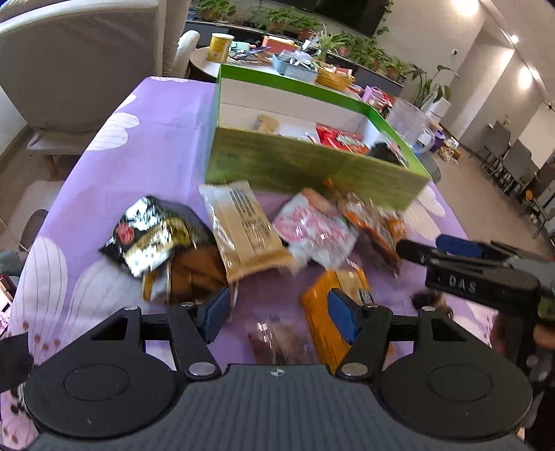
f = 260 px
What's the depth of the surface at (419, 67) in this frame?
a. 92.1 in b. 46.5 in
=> a
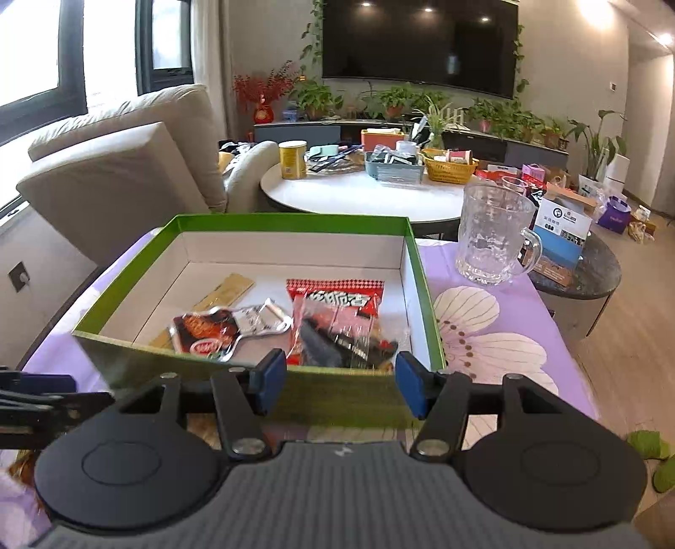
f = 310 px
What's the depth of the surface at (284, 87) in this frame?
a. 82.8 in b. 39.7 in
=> a
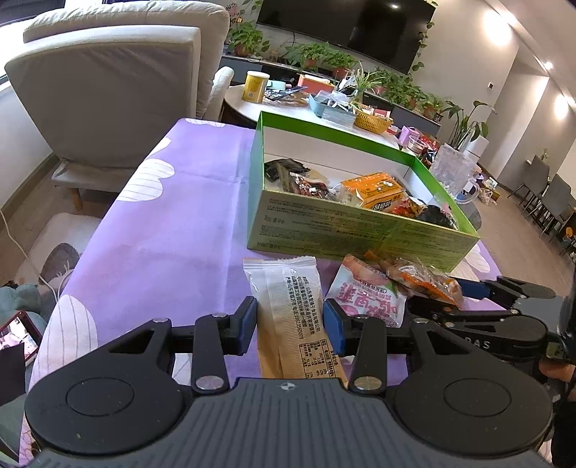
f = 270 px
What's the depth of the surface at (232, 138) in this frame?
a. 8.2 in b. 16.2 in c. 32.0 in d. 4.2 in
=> b
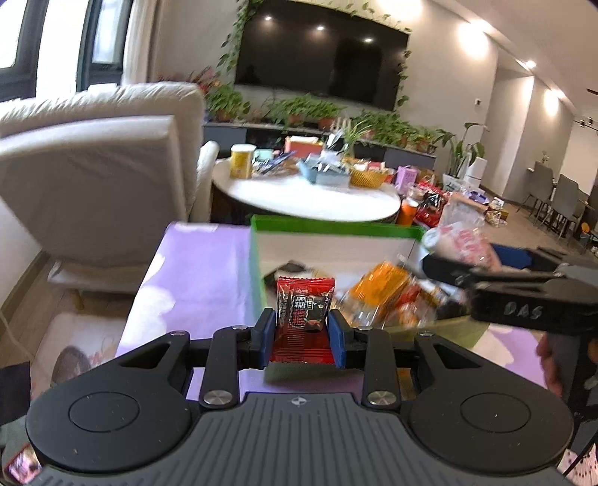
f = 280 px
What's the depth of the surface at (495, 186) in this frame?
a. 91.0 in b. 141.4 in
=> b
